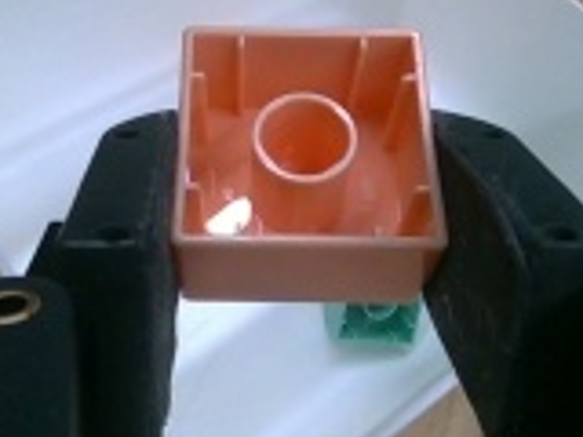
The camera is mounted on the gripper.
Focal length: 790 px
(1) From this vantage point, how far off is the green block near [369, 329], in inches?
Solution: 12.0in
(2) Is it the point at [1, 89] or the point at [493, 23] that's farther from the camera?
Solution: the point at [493, 23]
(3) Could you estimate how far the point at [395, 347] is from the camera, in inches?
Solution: 12.3in
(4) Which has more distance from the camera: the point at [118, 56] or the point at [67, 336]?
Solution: the point at [118, 56]
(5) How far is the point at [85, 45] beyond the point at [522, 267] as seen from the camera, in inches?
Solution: 8.7in
